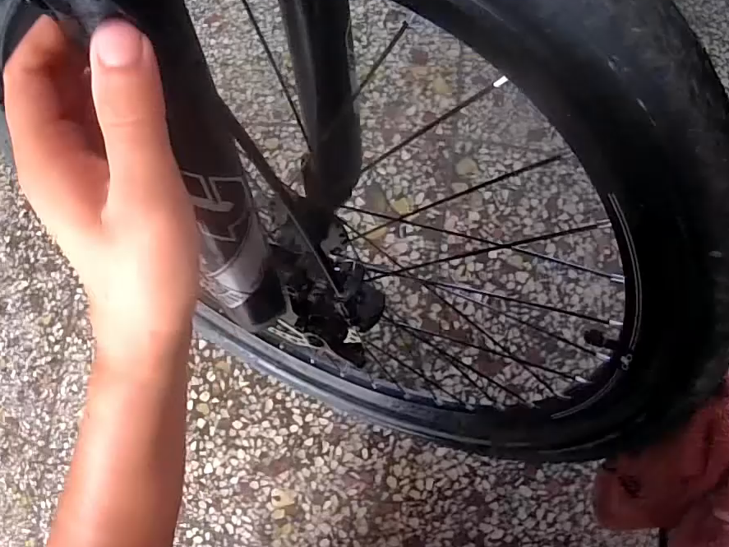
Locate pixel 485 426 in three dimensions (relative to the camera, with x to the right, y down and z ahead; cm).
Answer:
(12.0, 14.0, 46.3)

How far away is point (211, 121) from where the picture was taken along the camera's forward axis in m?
0.180

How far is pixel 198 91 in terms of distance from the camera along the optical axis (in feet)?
0.558

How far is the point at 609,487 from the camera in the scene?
33.5cm

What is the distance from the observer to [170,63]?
0.155 metres

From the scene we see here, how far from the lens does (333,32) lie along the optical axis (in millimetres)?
259

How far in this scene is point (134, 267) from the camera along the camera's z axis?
0.493 feet

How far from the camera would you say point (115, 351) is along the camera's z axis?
171mm

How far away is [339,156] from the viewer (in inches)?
12.29

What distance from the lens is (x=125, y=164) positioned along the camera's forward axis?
13.3 centimetres

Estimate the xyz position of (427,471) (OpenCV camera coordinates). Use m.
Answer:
(0.086, 0.238, 0.592)
